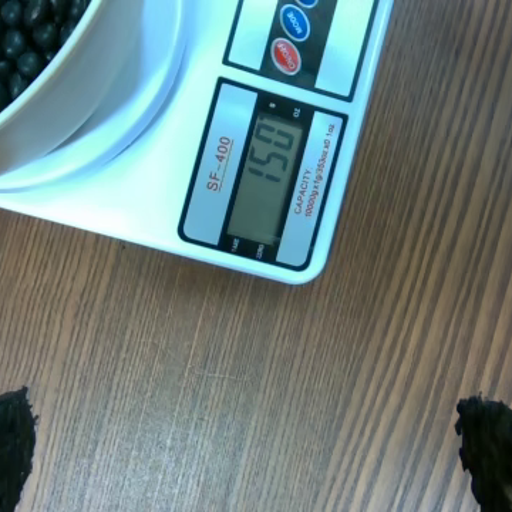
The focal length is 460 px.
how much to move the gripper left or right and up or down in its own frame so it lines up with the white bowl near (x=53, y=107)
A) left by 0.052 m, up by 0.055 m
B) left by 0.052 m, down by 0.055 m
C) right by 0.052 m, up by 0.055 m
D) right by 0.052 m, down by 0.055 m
A) left by 0.052 m, up by 0.055 m
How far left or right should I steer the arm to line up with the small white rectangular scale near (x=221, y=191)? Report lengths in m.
left by 0.015 m
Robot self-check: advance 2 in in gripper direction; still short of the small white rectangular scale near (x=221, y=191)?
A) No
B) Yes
B) Yes
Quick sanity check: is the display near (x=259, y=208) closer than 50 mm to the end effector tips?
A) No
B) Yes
A) No
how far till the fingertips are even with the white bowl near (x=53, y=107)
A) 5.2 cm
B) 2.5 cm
A) 5.2 cm
